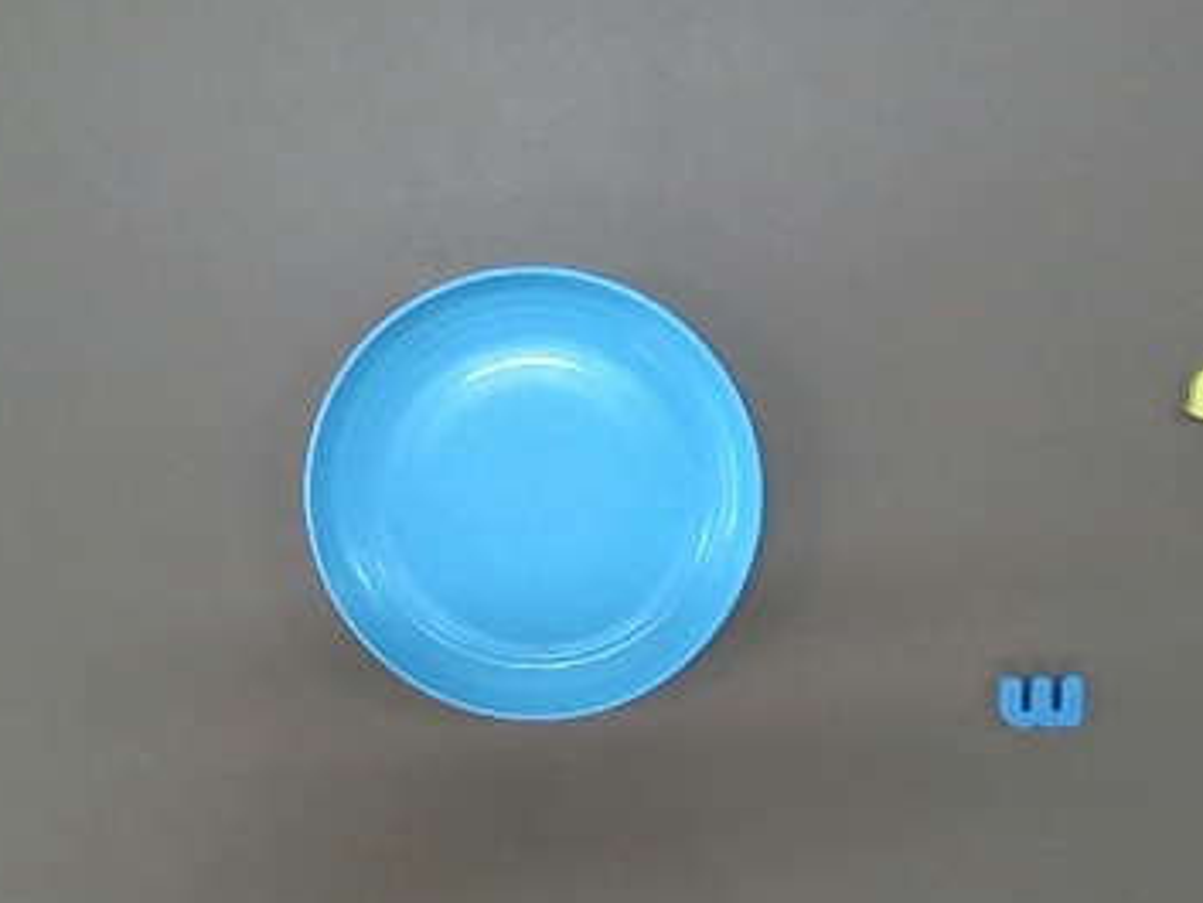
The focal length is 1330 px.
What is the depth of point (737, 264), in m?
0.58
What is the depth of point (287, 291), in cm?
58.6
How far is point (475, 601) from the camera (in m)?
0.59
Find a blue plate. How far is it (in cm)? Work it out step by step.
Pixel: (529, 454)
Endpoints: (305, 494), (761, 494)
Size in the image = 761 - 305 = 456 px
True size ≈ 19.7 cm
Distance from the camera = focal length × true size / size in the image = 1330 × 19.7 / 456 = 57.5 cm
